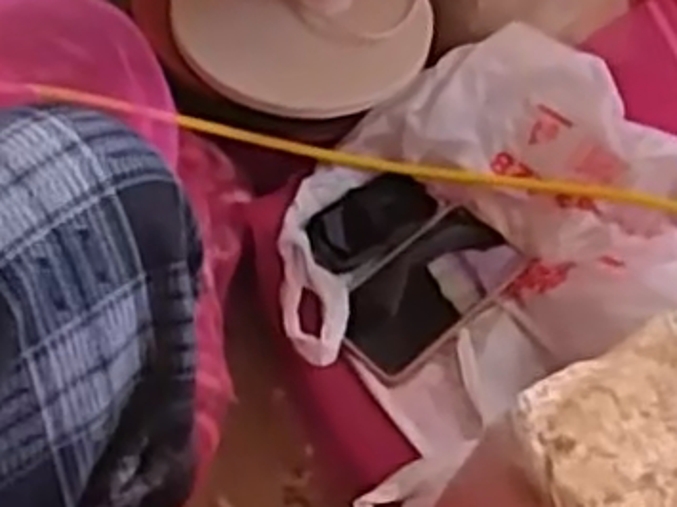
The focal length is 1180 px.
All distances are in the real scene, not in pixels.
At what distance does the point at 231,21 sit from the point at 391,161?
0.566 feet

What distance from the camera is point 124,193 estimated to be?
46.0cm

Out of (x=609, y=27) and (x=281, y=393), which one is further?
(x=609, y=27)

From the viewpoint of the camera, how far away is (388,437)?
33.73 inches

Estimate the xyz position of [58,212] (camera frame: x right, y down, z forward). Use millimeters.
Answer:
(-106, -15, 441)

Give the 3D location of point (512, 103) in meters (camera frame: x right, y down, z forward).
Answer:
(0.140, -0.121, 0.965)

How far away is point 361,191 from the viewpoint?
0.954 meters

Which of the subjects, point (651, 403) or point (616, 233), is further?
point (616, 233)

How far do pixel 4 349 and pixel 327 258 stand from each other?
0.499 meters

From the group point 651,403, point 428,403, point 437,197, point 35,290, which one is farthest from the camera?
point 437,197

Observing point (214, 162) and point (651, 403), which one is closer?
point (651, 403)

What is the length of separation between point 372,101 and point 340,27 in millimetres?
81

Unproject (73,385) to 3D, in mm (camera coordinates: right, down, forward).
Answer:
(-101, 51, 448)

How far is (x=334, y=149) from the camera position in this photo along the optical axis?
0.958 metres

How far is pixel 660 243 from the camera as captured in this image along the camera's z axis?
2.891ft

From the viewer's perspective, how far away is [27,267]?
1.417 feet

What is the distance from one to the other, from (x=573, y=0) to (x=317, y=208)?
0.928 ft

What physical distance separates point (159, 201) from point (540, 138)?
54.6 cm

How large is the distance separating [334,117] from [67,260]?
498mm

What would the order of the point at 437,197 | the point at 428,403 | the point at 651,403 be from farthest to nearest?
the point at 437,197
the point at 428,403
the point at 651,403

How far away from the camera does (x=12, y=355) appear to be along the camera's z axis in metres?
0.424

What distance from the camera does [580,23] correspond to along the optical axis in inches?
39.55

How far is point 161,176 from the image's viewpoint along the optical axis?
0.480m
